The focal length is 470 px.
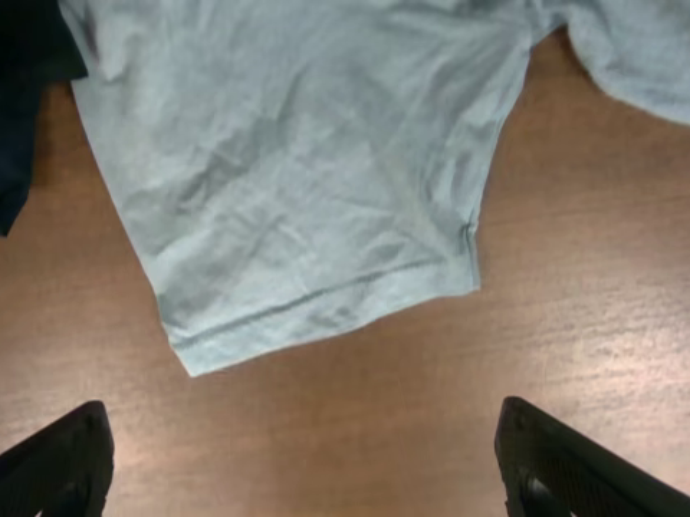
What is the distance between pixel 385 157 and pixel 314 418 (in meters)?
0.147

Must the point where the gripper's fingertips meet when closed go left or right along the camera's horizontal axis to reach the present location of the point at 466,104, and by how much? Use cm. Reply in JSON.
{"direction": "right", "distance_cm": 6.3}

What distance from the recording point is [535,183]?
227 millimetres

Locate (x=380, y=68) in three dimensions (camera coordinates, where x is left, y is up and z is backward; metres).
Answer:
(-0.015, 0.084, -0.207)

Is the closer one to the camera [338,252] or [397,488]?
[338,252]

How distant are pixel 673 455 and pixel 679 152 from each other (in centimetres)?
17.3

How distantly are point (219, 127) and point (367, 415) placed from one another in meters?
0.171

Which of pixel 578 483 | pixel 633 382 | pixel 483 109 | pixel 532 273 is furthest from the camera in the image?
pixel 633 382

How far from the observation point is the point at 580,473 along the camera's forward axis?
0.071m

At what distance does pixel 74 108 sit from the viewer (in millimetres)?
204

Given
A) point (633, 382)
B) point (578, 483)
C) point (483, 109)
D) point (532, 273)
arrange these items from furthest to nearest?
1. point (633, 382)
2. point (532, 273)
3. point (483, 109)
4. point (578, 483)

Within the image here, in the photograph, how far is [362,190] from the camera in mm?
223

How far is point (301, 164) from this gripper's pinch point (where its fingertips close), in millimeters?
146

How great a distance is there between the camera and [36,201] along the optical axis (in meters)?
0.215

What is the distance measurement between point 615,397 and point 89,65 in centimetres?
31.4

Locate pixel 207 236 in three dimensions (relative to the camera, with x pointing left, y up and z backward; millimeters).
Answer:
(68, 11, -225)

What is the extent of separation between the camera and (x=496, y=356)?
254 millimetres

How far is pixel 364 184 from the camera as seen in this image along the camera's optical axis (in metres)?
0.222

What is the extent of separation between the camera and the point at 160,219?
22.1 centimetres

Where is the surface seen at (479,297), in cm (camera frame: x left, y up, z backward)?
(-6.8, -2.0, -24.3)

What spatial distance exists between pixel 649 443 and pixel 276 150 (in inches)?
10.34

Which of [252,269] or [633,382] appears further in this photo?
[633,382]

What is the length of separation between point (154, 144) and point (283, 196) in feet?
0.211

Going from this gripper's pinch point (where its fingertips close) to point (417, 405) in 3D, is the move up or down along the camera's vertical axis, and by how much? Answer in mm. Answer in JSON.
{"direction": "down", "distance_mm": 47}

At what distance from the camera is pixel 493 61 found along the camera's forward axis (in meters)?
0.209

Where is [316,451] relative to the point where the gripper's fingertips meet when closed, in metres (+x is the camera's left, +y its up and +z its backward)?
(0.008, -0.077, -0.172)

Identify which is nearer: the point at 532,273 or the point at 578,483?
the point at 578,483
